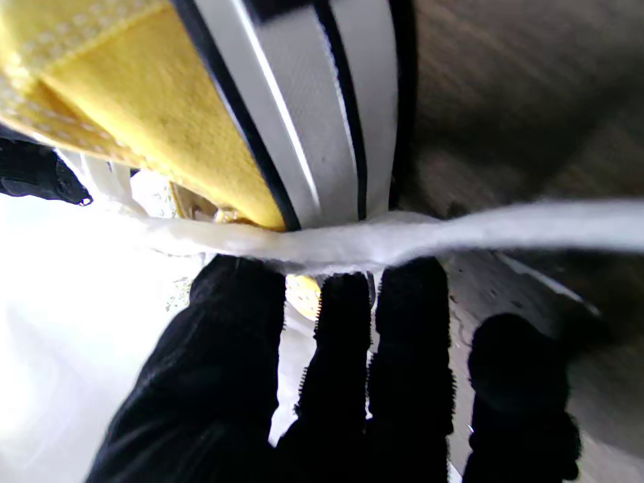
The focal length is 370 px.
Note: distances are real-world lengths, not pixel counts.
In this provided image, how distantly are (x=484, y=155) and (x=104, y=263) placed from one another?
0.68 meters

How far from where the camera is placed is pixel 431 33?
61 millimetres

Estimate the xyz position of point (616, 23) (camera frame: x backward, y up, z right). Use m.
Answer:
(-0.038, 0.022, 0.029)

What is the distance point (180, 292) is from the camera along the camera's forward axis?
0.58 m

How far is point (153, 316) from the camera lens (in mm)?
566

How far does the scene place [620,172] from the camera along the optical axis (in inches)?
1.80

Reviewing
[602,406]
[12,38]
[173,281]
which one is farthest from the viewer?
[173,281]

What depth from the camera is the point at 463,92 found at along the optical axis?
6.2 cm

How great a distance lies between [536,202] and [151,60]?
69 mm

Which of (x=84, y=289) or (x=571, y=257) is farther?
(x=84, y=289)

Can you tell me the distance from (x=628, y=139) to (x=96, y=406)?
2.126 ft

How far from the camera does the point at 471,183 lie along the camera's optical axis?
2.94 inches

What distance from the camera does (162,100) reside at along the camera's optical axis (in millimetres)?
66

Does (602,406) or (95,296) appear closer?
(602,406)

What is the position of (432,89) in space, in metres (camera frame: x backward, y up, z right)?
(-0.069, 0.028, 0.020)

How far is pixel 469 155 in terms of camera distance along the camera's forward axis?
0.07m

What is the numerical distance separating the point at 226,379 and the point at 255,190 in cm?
4.2
